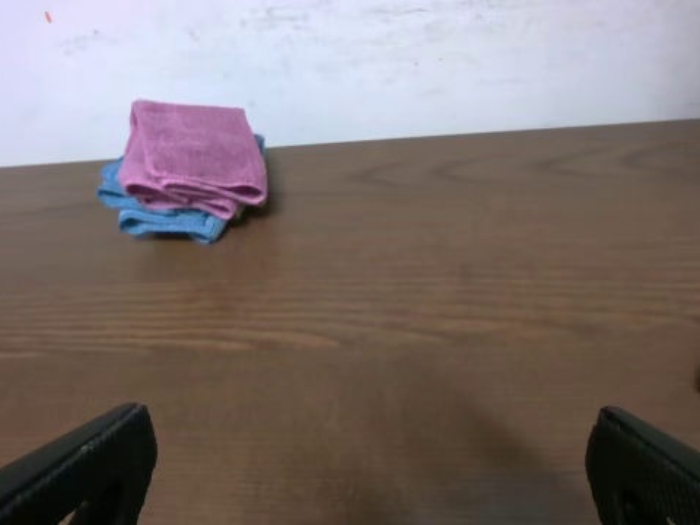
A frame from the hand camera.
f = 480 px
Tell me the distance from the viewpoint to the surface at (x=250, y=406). Roughly 29.8 centimetres.
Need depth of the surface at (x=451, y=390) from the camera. Roughly 29.1 centimetres.
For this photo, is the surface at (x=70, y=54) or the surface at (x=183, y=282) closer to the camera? The surface at (x=183, y=282).
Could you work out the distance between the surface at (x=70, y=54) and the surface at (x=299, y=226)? Roughly 40.7 centimetres.
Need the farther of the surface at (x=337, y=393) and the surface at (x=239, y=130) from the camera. The surface at (x=239, y=130).
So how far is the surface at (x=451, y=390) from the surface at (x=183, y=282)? Roughly 24.6 centimetres.
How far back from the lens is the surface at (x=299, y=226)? Roughly 46.4 centimetres.
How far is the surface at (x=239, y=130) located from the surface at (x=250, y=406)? Roughly 28.7 centimetres.
